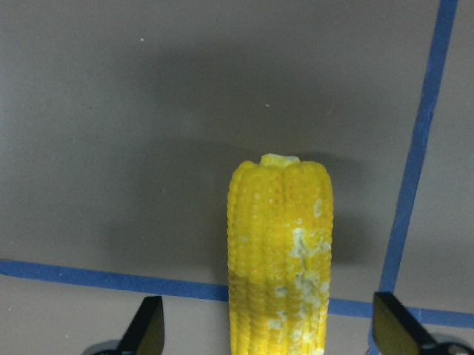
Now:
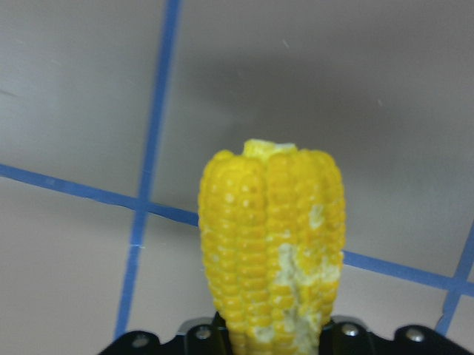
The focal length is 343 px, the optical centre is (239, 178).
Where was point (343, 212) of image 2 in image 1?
moved
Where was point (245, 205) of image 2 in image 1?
moved
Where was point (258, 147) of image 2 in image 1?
moved
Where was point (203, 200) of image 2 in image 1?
moved
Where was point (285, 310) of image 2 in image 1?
moved
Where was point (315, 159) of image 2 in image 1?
moved
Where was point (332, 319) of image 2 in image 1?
on the gripper
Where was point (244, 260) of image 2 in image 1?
moved
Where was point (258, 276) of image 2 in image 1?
moved
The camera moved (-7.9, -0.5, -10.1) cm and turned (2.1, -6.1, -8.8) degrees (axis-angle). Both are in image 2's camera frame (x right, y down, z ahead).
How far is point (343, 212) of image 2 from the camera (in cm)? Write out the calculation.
Same point in image 1: it moved, so can't triangulate
Estimated depth ≈ 12.0 cm
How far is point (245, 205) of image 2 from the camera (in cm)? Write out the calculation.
Same point in image 1: it moved, so can't triangulate
Estimated depth ≈ 10.9 cm
